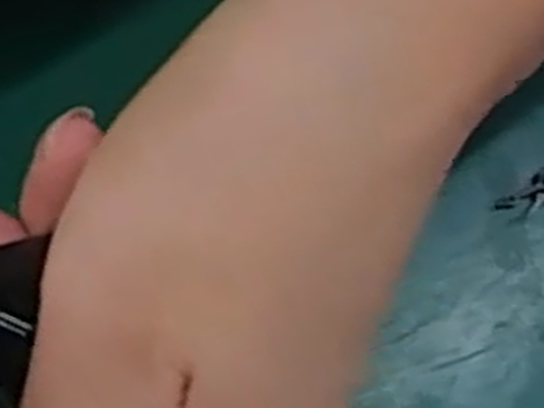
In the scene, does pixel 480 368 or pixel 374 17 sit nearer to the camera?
pixel 374 17

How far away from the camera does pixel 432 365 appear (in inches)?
9.57

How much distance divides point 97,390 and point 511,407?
0.435 feet

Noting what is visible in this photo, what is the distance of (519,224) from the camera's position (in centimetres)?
25.3

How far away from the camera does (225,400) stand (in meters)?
0.141

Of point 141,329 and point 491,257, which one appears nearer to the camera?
point 141,329

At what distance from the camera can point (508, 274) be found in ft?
0.820

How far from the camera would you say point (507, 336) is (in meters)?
0.246

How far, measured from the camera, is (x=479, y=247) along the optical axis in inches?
9.88

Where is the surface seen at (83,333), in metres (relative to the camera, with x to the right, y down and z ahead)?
(-0.024, 0.017, 0.136)

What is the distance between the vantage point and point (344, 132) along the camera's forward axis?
135 millimetres

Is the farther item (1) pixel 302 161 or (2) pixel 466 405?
(2) pixel 466 405

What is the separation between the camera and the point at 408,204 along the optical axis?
14.9cm

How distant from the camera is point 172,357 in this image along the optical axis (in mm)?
133

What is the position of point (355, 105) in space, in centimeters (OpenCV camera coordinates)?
(1.1, -1.3, 13.7)

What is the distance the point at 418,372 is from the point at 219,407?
109 mm

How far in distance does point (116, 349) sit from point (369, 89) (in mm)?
47

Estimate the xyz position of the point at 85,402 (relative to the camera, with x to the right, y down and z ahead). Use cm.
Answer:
(-2.4, 2.6, 13.9)

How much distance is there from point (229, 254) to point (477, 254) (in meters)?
0.131

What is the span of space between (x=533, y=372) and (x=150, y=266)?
0.461ft
